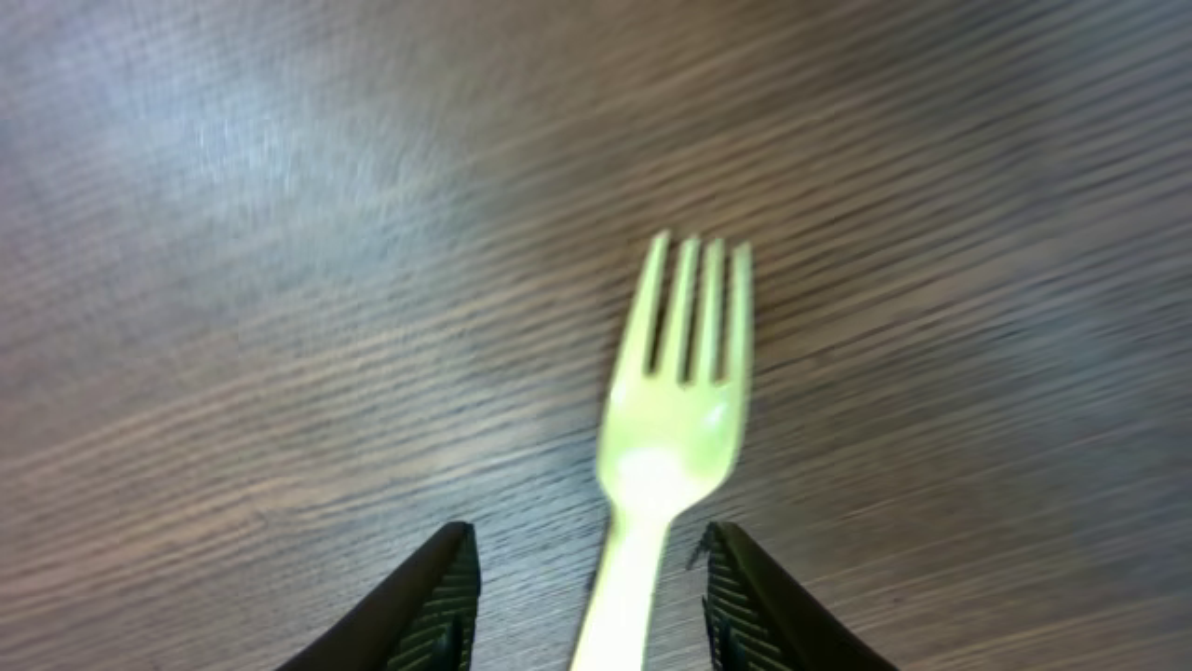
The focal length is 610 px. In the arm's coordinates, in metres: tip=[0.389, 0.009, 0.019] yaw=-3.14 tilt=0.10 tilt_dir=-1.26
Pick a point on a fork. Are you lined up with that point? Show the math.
Fork: at (673, 427)
Spot straight below the gripper: (596, 460)
Gap right in the image ≈ 0.015 m
Gap up in the image ≈ 0.008 m
Image right, in the arm's axes = (cos(yaw), sin(yaw)) = (cos(-3.14), sin(-3.14)) = (-1.000, -0.002)
Image up, in the arm's axes = (-sin(yaw), cos(yaw)) = (0.002, -1.000)
Move = gap right × image right + gap up × image up = 0.015 × (-1.000, -0.002) + 0.008 × (0.002, -1.000) = (-0.015, -0.008) m
Target = tip + move = (0.389, 0.009) + (-0.015, -0.008) = (0.374, 0.001) m
Length of the move = √((-0.015)² + (-0.008)²) = 0.017 m
Lined up (within 0.02 m)? 0.017 < 0.02, so yes
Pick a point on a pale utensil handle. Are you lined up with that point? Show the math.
Pale utensil handle: at (636, 576)
Spot straight below the gripper: (596, 460)
Gap right in the image ≈ 0.009 m
Gap up in the image ≈ -0.031 m
Image right, in the arm's axes = (cos(yaw), sin(yaw)) = (cos(-3.14), sin(-3.14)) = (-1.000, -0.002)
Image up, in the arm's axes = (-sin(yaw), cos(yaw)) = (0.002, -1.000)
Move = gap right × image right + gap up × image up = 0.009 × (-1.000, -0.002) + (-0.031) × (0.002, -1.000) = (-0.009, 0.031) m
Target = tip + move = (0.389, 0.009) + (-0.009, 0.031) = (0.380, 0.040) m
Length of the move = √((-0.009)² + 0.031²) = 0.032 m
Lined up (within 0.02 m)? 0.032 ≥ 0.02, so no
